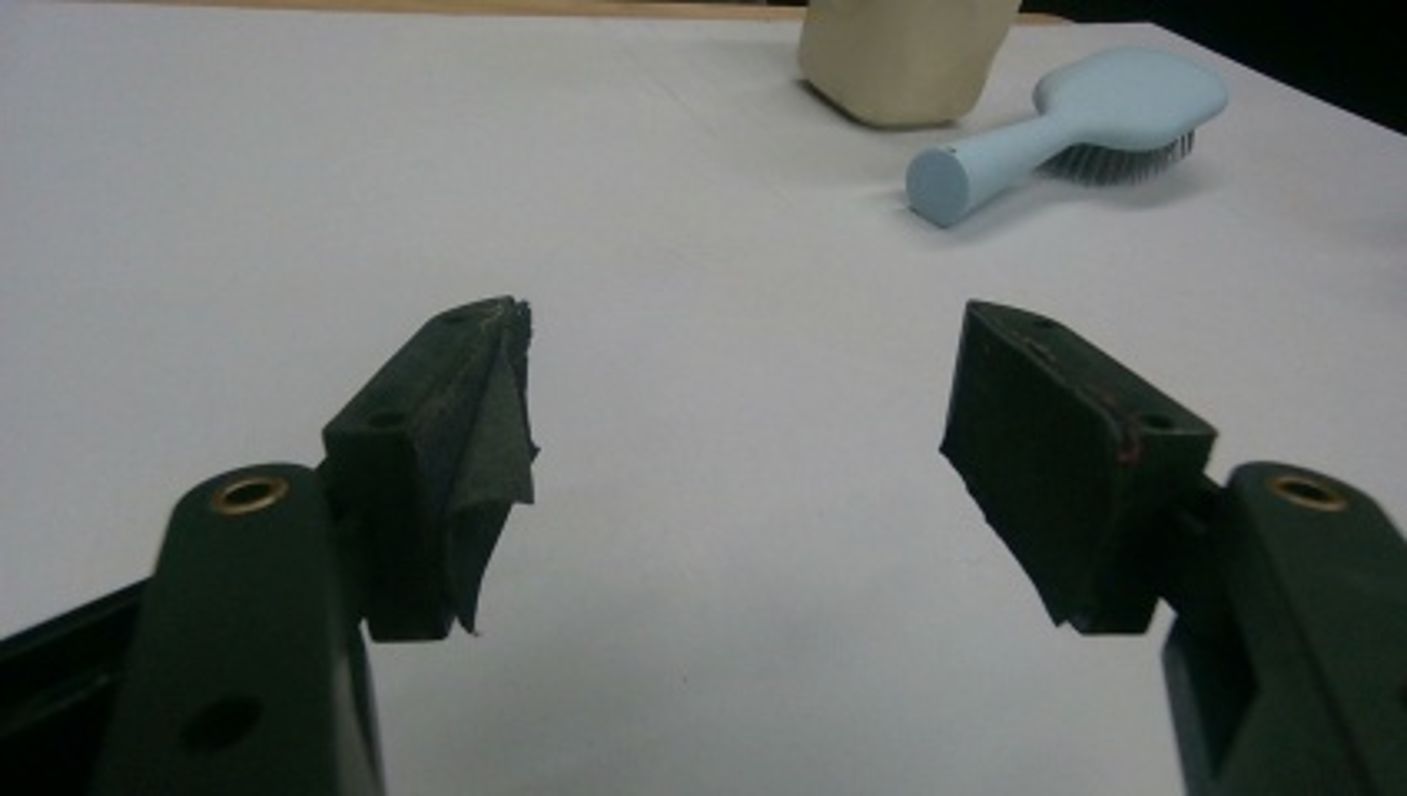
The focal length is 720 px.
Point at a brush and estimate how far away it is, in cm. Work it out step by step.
Position in the image: (1126, 101)
Endpoints: (1051, 74), (1076, 181)
Size in the image = √((1076 - 1051)² + (181 - 74)²) = 110 px
Real size ≈ 5.3 cm
Depth = focal length · real size / size in the image = 720 · 5.3 / 110 = 34.7 cm
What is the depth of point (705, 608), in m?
0.15
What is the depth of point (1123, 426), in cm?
7.6
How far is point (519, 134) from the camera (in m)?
0.29
